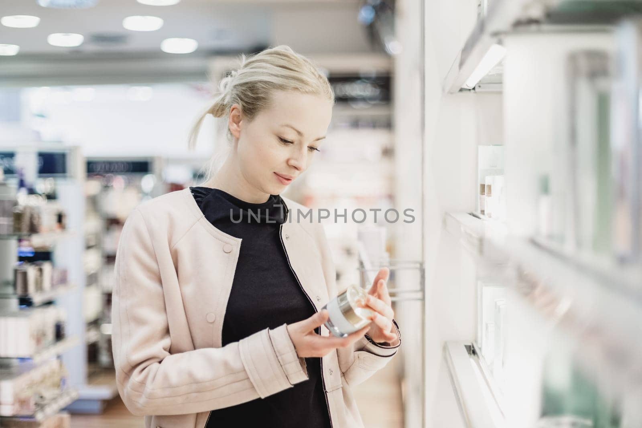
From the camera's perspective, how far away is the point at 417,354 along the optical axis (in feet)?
7.38

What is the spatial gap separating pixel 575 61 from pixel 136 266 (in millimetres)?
911

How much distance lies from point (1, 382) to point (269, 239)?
2544 mm

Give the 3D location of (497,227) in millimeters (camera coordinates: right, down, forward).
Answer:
(306, 23, 966)

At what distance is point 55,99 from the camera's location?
1213 cm

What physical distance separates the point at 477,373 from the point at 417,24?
1403mm

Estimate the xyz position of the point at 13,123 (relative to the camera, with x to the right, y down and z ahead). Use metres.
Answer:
(-4.88, -1.44, 8.86)

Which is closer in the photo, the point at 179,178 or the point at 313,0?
the point at 313,0

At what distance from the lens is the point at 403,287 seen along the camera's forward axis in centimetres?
347

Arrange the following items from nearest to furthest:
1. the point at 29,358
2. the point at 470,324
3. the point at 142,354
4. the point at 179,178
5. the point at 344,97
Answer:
the point at 142,354, the point at 470,324, the point at 29,358, the point at 344,97, the point at 179,178

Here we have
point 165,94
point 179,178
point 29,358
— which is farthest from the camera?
point 165,94

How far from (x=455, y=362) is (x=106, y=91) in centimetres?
1198

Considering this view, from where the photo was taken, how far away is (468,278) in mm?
1560

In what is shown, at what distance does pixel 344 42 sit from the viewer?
5785mm

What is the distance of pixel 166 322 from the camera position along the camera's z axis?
116cm

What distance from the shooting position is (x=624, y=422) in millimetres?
508

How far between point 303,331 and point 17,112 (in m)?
9.50

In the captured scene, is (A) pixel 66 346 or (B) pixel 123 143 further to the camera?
(B) pixel 123 143

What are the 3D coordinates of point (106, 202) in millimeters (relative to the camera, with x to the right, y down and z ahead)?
(-1798, -97, 4664)

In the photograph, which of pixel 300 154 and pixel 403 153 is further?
pixel 403 153

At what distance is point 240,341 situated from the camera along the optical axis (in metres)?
1.11

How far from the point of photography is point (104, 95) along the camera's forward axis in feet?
39.4

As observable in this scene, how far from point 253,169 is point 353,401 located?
2.02ft
